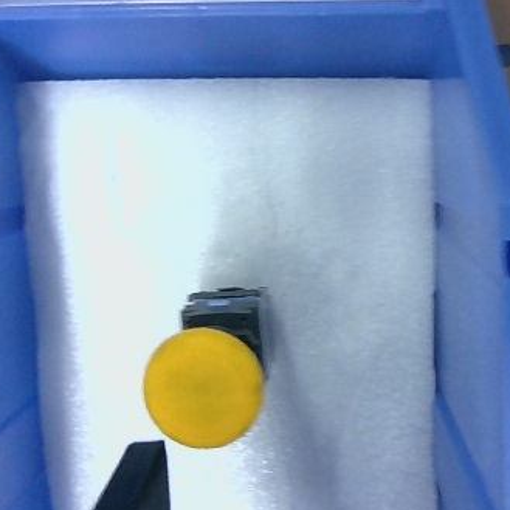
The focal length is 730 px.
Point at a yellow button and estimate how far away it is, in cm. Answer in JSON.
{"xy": [203, 382], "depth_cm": 22.5}
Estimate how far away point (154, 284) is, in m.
0.302
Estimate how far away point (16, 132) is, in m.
0.293
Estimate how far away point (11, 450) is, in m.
0.282
